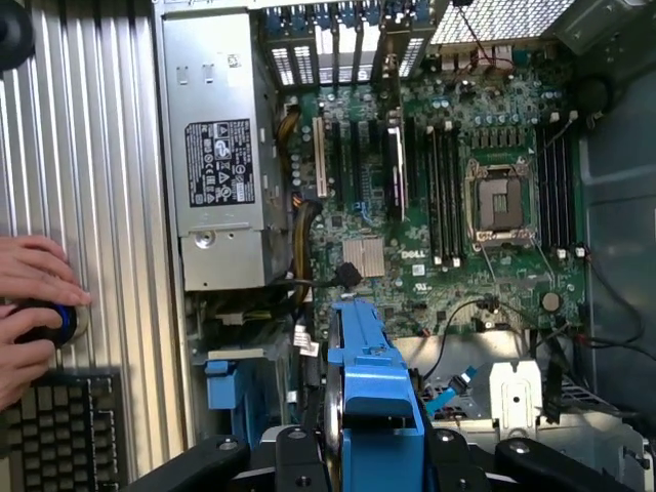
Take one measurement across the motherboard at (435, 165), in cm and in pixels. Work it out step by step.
Physical size: about 29.1 cm
Edge pixels: (428, 59), (446, 320)
Size in pixels = sqrt((446 - 428)^2 + (320 - 59)^2) = 262 px
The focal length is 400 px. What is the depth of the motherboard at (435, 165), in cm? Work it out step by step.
Distance = focal length * physical size / size in pixels = 400 * 29.1 / 262 = 44.4 cm
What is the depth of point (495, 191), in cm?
44.8
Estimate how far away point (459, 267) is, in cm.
45.4
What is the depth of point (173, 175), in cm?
30.8
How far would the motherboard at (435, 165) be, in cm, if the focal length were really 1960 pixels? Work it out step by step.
Distance = focal length * physical size / size in pixels = 1960 * 29.1 / 262 = 217.7 cm
